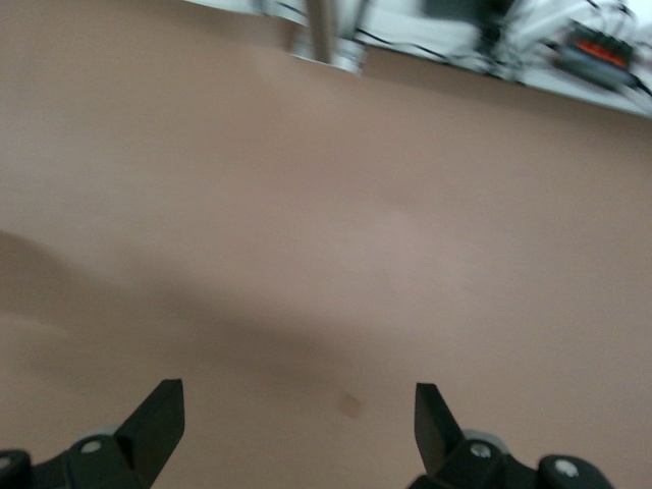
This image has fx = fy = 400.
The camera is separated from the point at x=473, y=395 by 48.2 cm.
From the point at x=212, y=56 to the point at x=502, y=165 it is 41.2 cm.
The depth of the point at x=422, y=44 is 49.7 cm.
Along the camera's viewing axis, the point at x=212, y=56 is 53.3 cm out.
